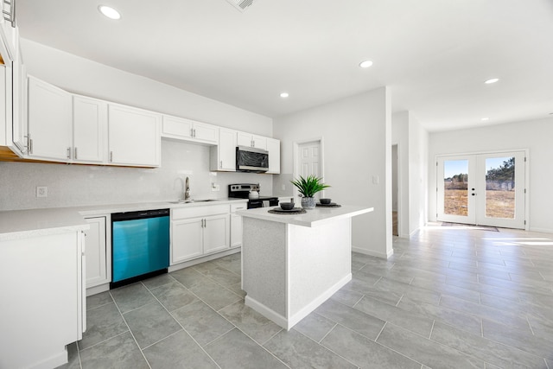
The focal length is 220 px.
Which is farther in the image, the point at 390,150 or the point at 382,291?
the point at 390,150

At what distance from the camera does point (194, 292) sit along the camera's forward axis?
2.43 metres

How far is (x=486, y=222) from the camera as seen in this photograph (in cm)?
594

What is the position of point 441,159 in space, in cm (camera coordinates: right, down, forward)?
(501, -76, 657)

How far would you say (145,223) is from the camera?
2.64 meters

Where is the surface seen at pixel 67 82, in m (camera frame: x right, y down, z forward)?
(-2.47, -1.21, 2.57)

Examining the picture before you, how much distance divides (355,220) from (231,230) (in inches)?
84.9

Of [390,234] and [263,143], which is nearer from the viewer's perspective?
[390,234]

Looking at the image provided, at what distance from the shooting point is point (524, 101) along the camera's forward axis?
412 centimetres

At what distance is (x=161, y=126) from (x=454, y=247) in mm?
5378

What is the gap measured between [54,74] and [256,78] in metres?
2.38

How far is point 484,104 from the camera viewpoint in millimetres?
4332

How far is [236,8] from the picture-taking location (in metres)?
1.85

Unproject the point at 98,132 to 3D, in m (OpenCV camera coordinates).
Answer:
(-2.08, -0.60, 2.53)

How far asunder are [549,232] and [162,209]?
27.5ft

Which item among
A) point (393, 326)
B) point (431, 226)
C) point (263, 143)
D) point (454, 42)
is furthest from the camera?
point (431, 226)

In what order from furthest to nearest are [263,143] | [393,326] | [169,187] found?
1. [263,143]
2. [169,187]
3. [393,326]

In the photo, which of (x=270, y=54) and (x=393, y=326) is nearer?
(x=393, y=326)

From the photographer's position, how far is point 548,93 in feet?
12.3

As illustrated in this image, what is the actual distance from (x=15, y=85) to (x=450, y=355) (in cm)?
344

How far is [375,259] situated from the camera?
3.43 meters

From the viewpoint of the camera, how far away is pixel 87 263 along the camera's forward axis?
7.37ft

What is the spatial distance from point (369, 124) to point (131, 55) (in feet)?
11.4
